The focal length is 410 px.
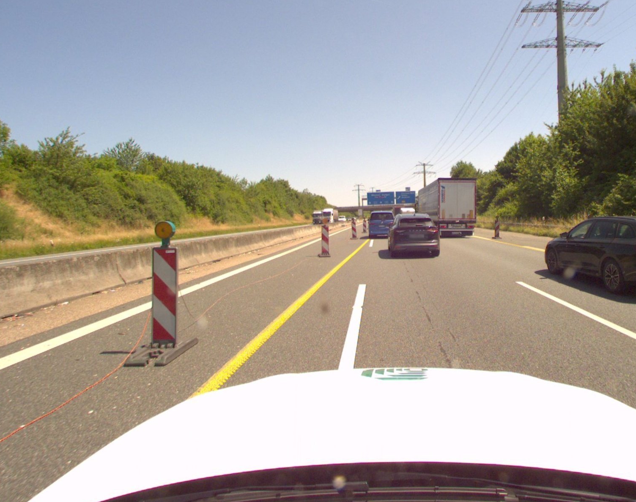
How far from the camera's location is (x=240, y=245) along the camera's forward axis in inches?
750

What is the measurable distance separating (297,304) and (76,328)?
3108 mm

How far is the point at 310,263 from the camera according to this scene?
13.8 metres

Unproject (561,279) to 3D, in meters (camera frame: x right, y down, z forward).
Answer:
(5.60, 0.69, 8.65)

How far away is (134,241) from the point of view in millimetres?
41960

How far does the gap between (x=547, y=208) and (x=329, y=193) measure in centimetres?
2716

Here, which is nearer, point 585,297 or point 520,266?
point 585,297

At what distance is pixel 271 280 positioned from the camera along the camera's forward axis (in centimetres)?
1027

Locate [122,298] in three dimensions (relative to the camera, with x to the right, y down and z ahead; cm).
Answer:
(-365, 85, 889)

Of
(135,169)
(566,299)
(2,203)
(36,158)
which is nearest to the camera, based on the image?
(566,299)

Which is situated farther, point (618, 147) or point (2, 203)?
point (2, 203)

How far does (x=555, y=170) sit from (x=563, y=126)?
5.22 metres

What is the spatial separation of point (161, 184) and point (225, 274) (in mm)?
57223

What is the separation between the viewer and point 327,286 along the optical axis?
9178 mm

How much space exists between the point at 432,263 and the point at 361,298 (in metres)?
5.83

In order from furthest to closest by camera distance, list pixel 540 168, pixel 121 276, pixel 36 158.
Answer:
pixel 36 158, pixel 540 168, pixel 121 276

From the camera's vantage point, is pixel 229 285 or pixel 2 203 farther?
pixel 2 203

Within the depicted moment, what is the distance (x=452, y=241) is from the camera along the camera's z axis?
2312 centimetres

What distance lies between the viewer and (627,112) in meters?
25.2

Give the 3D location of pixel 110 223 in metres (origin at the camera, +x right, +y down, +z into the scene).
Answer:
(-20.63, -2.99, 46.64)

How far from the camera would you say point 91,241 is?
37.1 m

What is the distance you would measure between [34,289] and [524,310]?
839 cm

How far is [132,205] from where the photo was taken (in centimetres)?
5061
